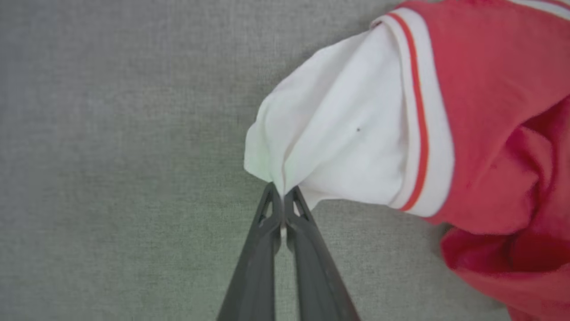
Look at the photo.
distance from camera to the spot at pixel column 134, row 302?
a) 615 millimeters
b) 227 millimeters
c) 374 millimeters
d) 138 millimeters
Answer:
d) 138 millimeters
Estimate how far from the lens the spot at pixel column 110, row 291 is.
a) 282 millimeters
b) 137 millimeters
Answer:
b) 137 millimeters
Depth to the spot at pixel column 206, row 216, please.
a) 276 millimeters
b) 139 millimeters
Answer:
b) 139 millimeters
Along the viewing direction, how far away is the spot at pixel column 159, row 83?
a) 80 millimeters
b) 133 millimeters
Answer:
b) 133 millimeters
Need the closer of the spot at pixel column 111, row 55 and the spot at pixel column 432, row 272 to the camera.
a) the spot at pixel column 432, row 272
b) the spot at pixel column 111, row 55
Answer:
b) the spot at pixel column 111, row 55
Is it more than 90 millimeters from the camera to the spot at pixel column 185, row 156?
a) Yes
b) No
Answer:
a) Yes
